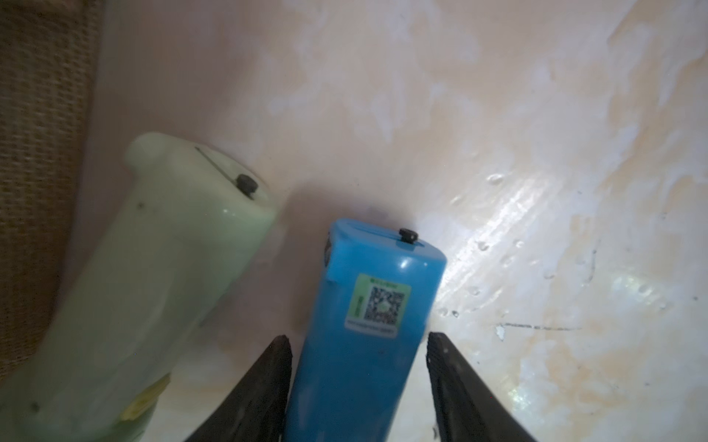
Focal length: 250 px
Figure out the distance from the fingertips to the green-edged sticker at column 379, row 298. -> Around 4.0 cm, I'd say.
